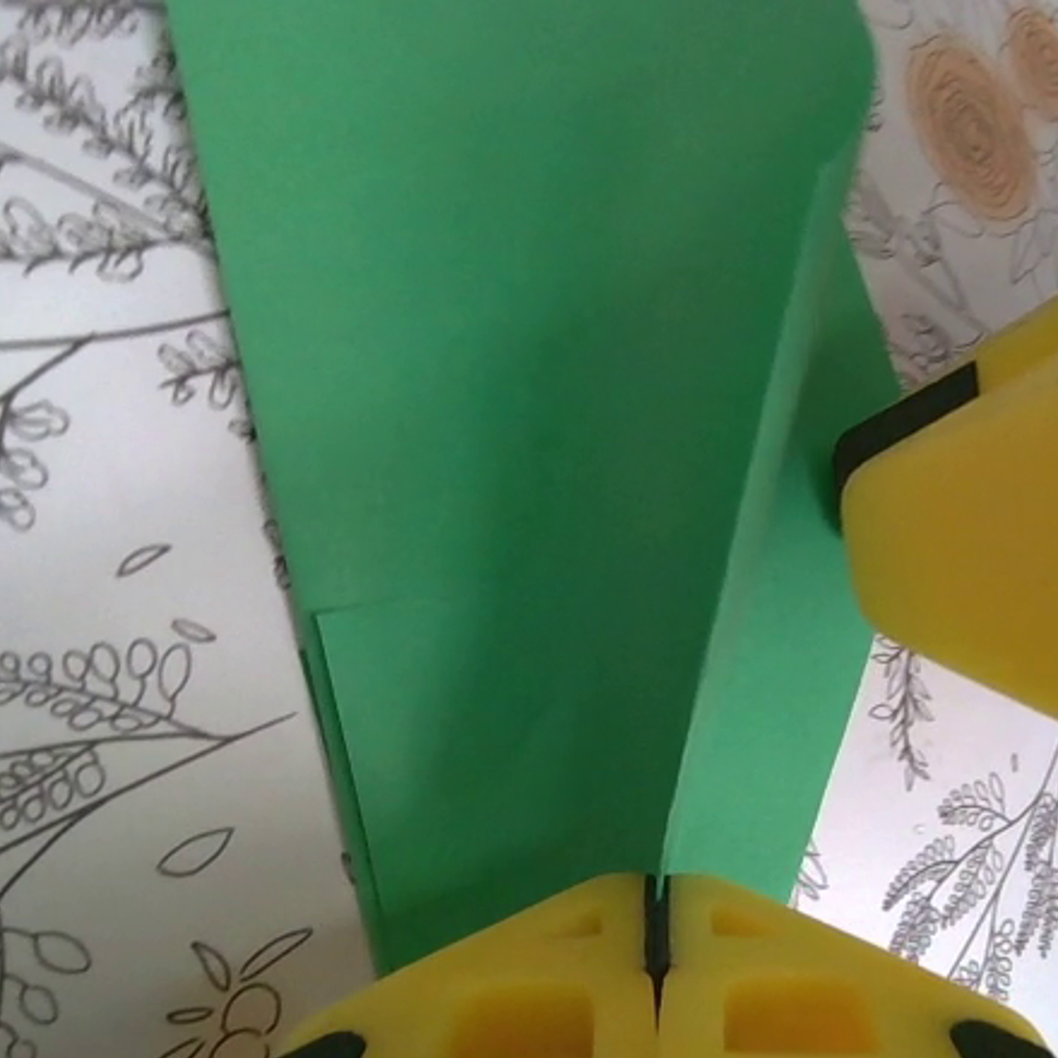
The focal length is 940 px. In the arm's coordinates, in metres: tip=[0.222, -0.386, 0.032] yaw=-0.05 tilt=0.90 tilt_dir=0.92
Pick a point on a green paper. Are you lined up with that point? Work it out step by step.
Green paper: pixel (530, 239)
Spot straight below the gripper: (578, 911)
Offset right in the picture ≈ -0.014 m
Offset up in the picture ≈ 0.074 m
Picture right, in the arm's axes = (cos(yaw), sin(yaw)) = (cos(-0.05), sin(-0.05)) = (0.999, -0.050)
Picture up, in the arm's axes = (-sin(yaw), cos(yaw)) = (0.050, 0.999)
Move = offset right * picture right + offset up * picture up = -0.014 * (0.999, -0.050) + 0.074 * (0.050, 0.999) = (-0.010, 0.075) m
Target = tip + move = (0.222, -0.386) + (-0.010, 0.075) = (0.212, -0.311) m
Distance to move = sqrt((-0.010)^2 + 0.075^2) = 0.076 m
Lined up (within 0.02 m)? 0.076 >= 0.02, so no
